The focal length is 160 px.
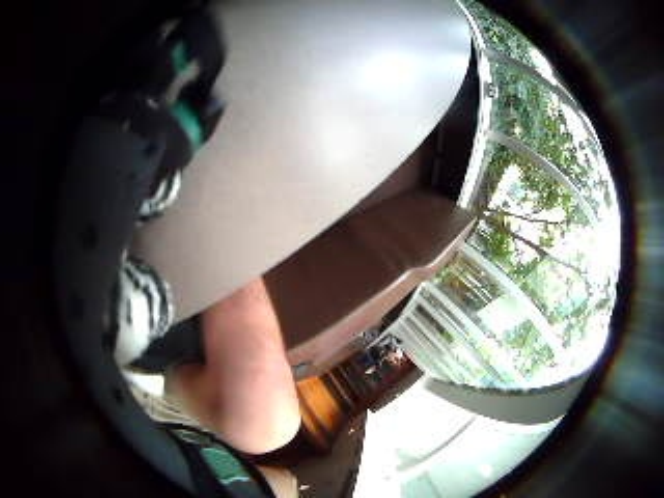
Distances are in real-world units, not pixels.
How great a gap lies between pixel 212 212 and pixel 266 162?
4.0 cm

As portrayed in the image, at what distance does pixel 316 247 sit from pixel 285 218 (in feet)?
2.01

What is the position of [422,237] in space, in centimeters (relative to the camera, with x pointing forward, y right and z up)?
(69.3, 40.8, 1.1)

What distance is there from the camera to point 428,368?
4367 mm

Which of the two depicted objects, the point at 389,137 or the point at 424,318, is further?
the point at 424,318

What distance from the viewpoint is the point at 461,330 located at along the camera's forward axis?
251.1 centimetres

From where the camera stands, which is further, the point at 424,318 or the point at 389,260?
the point at 424,318

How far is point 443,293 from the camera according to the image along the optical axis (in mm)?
2383

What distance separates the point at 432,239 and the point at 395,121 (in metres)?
0.72

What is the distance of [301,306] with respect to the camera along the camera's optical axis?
0.52m

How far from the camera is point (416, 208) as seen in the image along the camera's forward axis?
85.9 cm

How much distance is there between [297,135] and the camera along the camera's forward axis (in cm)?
7.2

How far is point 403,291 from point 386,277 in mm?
275

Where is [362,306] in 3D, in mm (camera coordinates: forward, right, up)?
(516, 87, -230)

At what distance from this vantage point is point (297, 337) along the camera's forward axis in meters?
0.44

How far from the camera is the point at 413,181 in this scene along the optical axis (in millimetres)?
999

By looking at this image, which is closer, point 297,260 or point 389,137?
point 389,137

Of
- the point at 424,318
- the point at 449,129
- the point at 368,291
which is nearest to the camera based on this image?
the point at 368,291

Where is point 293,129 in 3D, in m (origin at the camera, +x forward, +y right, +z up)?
(0.069, -0.023, 0.057)

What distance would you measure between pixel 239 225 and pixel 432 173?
55.44 inches

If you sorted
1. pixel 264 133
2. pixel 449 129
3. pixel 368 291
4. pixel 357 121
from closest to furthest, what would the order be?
pixel 264 133
pixel 357 121
pixel 368 291
pixel 449 129

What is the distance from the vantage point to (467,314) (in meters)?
2.07

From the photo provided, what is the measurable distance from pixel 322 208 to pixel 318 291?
498mm
